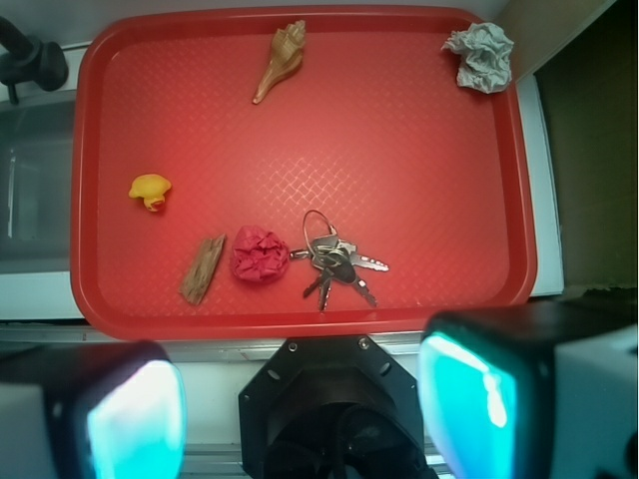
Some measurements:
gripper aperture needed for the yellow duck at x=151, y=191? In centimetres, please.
3.0 centimetres
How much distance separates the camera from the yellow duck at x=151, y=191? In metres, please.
0.279 metres
